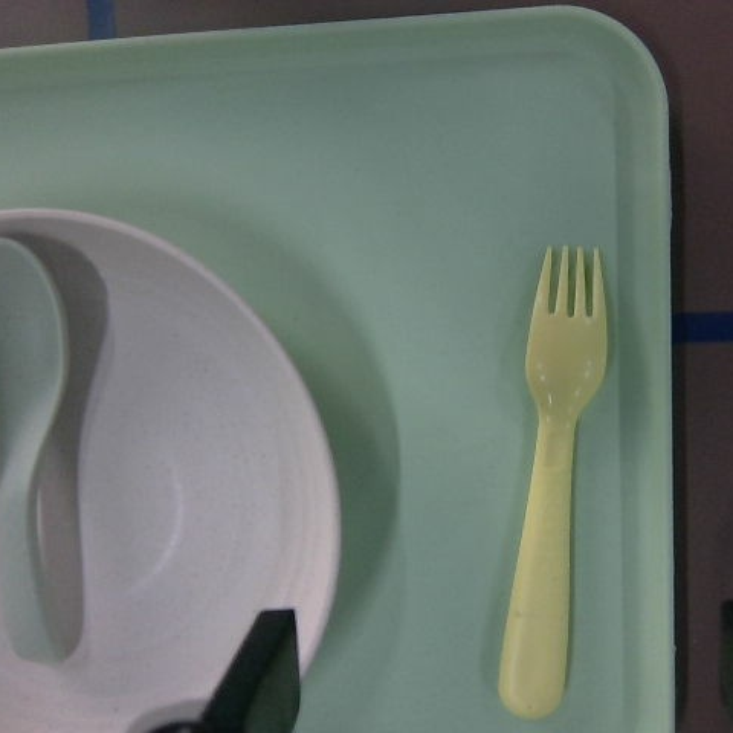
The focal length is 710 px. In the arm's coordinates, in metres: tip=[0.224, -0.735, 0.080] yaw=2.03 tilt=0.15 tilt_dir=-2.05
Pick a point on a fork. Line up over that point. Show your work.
Fork: pixel (568, 336)
Spot straight below the gripper: (511, 547)
Gap right in the picture ~ 0.019 m
Gap up in the picture ~ 0.069 m
Picture right, in the arm's axes = (cos(yaw), sin(yaw)) = (cos(2.03), sin(2.03)) = (-0.443, 0.896)
Picture up, in the arm's axes = (-sin(yaw), cos(yaw)) = (-0.896, -0.443)
Move = gap right * picture right + gap up * picture up = 0.019 * (-0.443, 0.896) + 0.069 * (-0.896, -0.443) = (-0.070, -0.014) m
New position = tip + move = (0.224, -0.735) + (-0.070, -0.014) = (0.154, -0.749) m
Distance to move = sqrt((-0.070)**2 + (-0.014)**2) = 0.071 m
Lined up before moving (within 0.02 m)? 0.071 >= 0.02, so no
